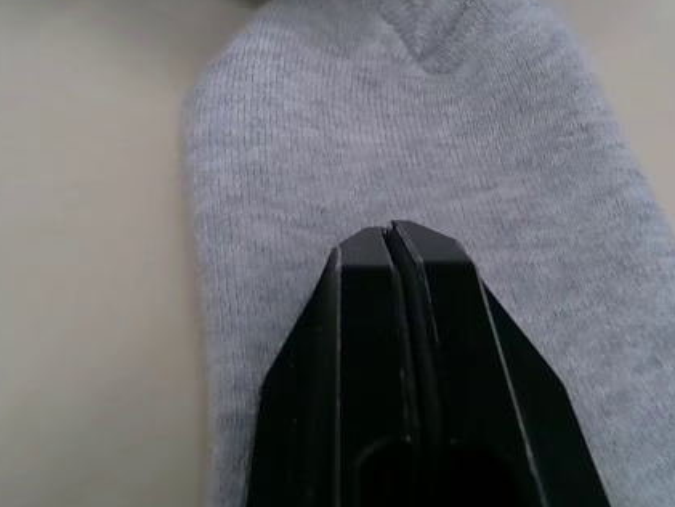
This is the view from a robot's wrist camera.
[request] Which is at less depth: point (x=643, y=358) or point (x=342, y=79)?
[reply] point (x=643, y=358)
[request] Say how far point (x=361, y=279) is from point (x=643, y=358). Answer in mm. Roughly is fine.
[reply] 43
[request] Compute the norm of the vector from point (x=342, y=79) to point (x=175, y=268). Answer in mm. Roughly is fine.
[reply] 52
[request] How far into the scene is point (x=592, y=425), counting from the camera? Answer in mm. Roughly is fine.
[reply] 81
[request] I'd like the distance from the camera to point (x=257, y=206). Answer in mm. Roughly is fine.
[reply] 108
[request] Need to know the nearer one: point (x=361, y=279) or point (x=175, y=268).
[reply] point (x=361, y=279)
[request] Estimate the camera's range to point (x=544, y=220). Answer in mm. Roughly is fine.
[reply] 104
